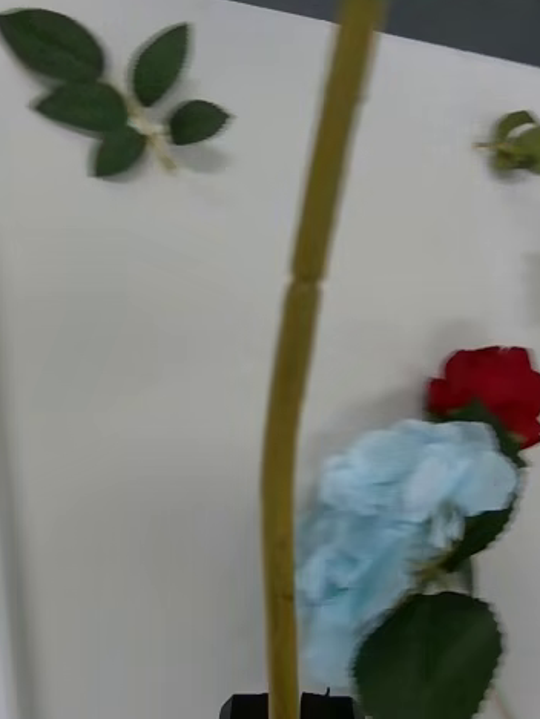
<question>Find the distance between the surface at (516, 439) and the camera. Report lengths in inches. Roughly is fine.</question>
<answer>About 15 in</answer>
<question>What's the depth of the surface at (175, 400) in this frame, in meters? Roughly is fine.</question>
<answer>About 0.37 m</answer>
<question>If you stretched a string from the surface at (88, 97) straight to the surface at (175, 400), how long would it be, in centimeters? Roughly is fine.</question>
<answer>About 20 cm</answer>
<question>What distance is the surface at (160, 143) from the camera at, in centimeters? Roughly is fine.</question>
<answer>About 42 cm</answer>
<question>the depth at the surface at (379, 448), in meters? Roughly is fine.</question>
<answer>About 0.37 m</answer>
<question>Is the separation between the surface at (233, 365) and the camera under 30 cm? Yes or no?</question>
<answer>No</answer>
